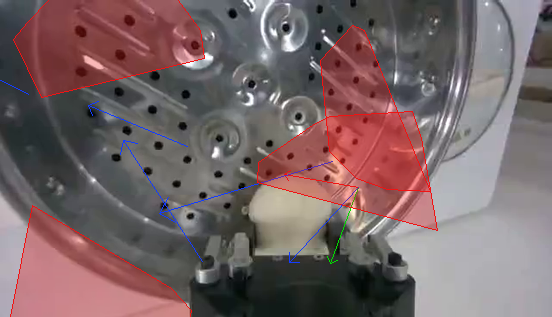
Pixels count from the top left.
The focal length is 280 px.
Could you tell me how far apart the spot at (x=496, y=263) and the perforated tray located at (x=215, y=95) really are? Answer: Roughly 54.0cm in a straight line.
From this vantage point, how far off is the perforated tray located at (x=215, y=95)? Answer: Depth: 22.1cm.
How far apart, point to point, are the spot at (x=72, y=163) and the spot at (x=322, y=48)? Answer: Just about 21.1cm.
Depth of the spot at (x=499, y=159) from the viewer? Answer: Roughly 59.6cm.
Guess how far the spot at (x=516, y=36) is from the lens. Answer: Around 50.0cm.
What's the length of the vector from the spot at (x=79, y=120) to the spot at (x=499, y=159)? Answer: Estimated: 73.4cm.
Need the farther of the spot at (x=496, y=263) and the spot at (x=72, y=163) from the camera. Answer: My answer is the spot at (x=496, y=263).
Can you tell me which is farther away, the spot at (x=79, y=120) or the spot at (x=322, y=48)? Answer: Probably the spot at (x=322, y=48).
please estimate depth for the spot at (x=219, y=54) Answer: Estimated at 21.1cm.
